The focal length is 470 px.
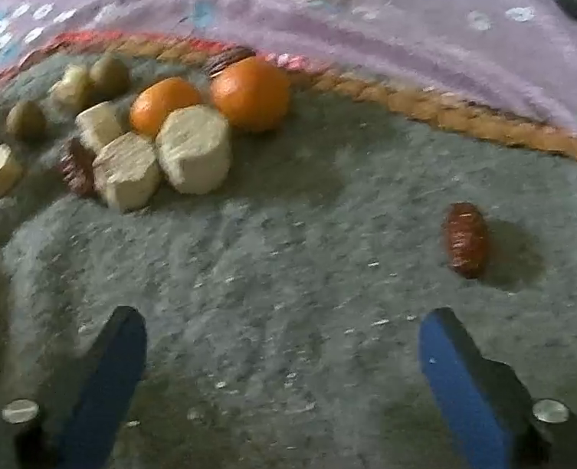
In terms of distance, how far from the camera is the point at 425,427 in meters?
0.139

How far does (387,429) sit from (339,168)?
10.7 centimetres

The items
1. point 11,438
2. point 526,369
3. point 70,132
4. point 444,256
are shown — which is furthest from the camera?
point 70,132

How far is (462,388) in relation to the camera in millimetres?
87

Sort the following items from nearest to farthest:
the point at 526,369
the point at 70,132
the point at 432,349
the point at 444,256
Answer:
the point at 432,349, the point at 526,369, the point at 444,256, the point at 70,132

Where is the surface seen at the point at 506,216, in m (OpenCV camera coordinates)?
(0.089, -0.006, 0.179)

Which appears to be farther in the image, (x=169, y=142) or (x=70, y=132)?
(x=70, y=132)

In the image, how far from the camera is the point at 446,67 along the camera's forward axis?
0.731ft

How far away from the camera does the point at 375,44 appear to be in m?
0.233

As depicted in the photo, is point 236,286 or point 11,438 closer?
point 11,438

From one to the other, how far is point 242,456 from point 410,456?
5.2 centimetres

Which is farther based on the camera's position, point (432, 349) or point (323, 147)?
point (323, 147)

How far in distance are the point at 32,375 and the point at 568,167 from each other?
236 millimetres

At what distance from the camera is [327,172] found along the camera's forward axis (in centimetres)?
19.6

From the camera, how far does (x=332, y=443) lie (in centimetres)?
13.9

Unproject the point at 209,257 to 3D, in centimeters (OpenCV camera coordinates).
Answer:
(-3.0, 0.9, 17.8)

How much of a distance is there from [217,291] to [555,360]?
126 mm

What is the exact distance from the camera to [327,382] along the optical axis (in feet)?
0.492

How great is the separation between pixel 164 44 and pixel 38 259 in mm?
140

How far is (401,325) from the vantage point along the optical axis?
0.159 metres

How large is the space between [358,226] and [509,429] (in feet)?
0.391

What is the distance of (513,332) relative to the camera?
15.4 centimetres

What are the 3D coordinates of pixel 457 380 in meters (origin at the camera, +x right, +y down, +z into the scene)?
(0.035, 0.031, 0.091)
